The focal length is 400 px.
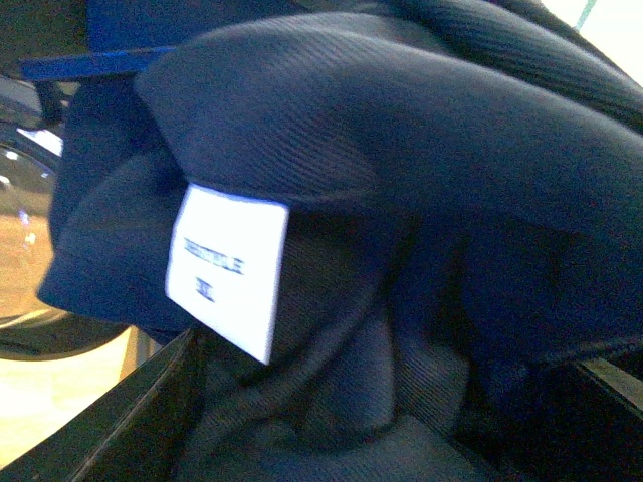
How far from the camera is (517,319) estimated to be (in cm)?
7.6

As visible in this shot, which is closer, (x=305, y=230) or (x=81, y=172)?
(x=305, y=230)

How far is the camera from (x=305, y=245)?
0.068m

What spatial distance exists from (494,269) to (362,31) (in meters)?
0.047

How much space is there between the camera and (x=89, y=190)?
10.8 centimetres

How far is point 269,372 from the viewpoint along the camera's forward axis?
8.4 centimetres

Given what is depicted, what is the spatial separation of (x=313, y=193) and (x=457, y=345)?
4.8 centimetres

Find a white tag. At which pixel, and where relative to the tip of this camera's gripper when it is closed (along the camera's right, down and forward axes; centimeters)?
[226,265], offset (-2.5, -1.9, -2.8)

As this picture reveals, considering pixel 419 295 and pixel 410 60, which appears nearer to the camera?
pixel 410 60

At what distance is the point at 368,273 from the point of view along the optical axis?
0.251 feet

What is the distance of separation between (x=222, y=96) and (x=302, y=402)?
0.202ft

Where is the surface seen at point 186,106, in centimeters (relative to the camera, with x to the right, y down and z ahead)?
(-2.5, -2.6, 7.3)

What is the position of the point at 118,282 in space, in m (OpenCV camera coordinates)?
(-0.049, 0.009, 0.096)

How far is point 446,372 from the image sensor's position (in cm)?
8.3

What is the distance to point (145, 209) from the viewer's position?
9.5 cm

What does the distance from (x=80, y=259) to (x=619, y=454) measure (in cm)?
11.7

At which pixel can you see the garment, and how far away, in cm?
(422, 181), 6.1 cm

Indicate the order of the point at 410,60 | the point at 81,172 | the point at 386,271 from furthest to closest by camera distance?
1. the point at 81,172
2. the point at 386,271
3. the point at 410,60

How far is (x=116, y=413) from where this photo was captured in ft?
0.224
